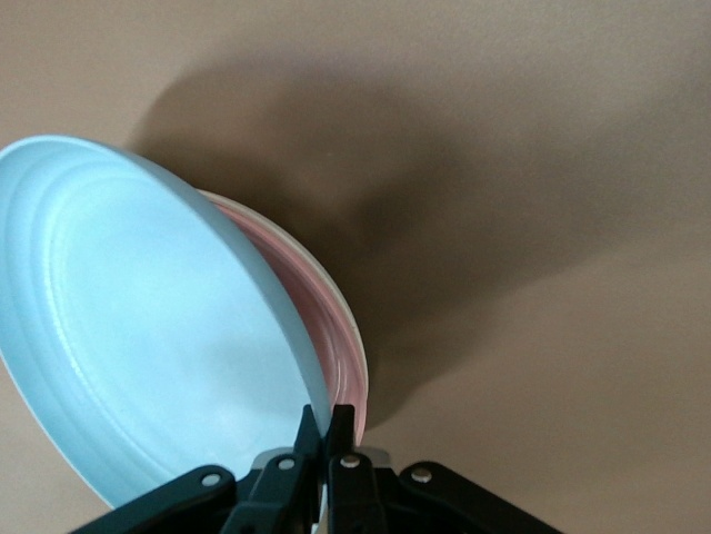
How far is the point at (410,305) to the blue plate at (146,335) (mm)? 123 mm
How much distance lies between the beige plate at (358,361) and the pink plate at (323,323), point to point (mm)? 27 mm
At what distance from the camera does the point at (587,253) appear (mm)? 186 mm
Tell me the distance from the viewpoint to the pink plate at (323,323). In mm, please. 184 mm
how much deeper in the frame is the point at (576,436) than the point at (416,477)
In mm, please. 125 mm
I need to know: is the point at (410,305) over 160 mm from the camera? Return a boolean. true
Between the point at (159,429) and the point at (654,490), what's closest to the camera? the point at (159,429)
